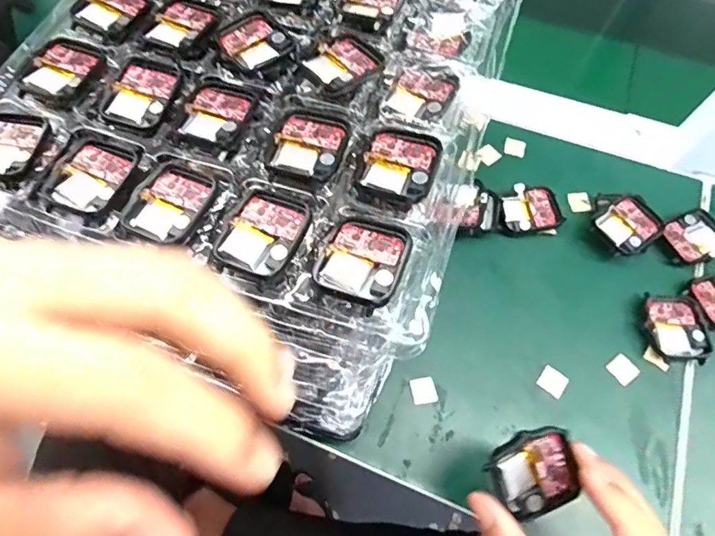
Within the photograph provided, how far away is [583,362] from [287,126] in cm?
25.3

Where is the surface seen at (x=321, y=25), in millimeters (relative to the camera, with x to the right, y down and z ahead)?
(-22, -145, 284)

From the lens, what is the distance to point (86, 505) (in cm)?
10.4

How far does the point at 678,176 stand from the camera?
0.41m

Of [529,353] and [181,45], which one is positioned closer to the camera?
[181,45]

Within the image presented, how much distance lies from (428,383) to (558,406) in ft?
0.28

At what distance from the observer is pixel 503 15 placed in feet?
1.05

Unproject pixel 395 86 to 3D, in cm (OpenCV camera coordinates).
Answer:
(2.1, -10.6, 28.3)

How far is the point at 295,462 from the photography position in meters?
0.95

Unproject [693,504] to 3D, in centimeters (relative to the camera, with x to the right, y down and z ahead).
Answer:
(19.7, 14.0, 32.2)

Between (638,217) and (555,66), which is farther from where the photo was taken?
(555,66)

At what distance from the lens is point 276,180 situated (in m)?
0.24

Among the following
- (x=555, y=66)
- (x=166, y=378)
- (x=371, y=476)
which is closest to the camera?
(x=166, y=378)

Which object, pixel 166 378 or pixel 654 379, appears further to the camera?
pixel 654 379

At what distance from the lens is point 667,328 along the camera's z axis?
0.35 meters

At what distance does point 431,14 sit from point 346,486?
0.83 meters

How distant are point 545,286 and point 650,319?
0.223 ft

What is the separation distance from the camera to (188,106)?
25.2 centimetres

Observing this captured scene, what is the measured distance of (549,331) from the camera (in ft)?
1.17

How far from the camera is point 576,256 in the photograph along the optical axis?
375mm

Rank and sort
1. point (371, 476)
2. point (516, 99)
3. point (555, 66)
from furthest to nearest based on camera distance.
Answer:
point (371, 476) > point (555, 66) > point (516, 99)

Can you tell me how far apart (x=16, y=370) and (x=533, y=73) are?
54.0 centimetres

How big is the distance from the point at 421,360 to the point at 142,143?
0.23m
